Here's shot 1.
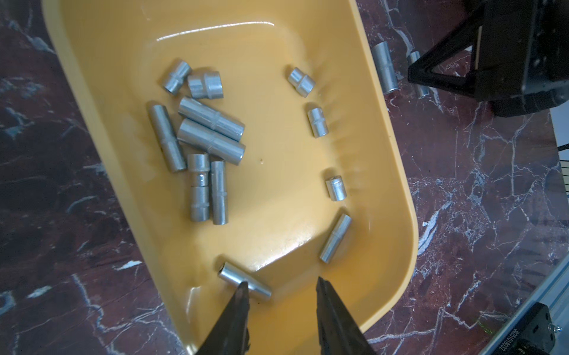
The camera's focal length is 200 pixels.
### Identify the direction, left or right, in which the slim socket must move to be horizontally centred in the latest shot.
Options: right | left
right

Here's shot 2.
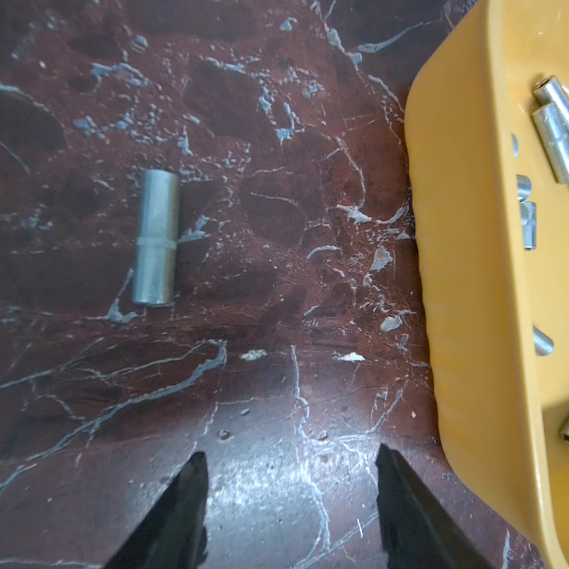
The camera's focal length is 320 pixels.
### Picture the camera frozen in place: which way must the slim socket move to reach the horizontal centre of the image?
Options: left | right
left

